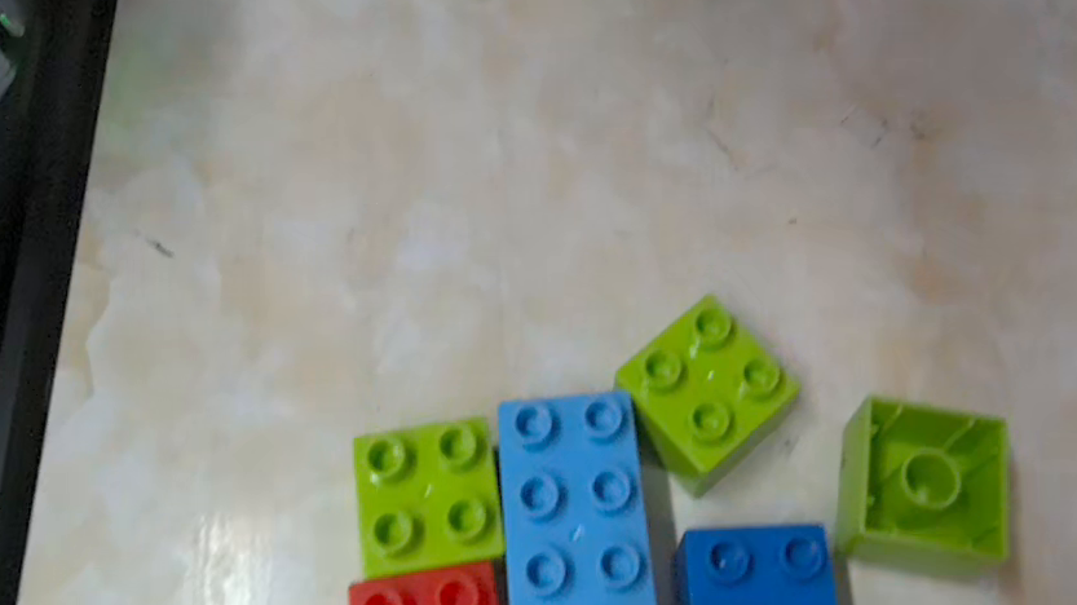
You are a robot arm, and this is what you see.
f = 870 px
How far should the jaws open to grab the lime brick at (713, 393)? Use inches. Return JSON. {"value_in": 1.4}
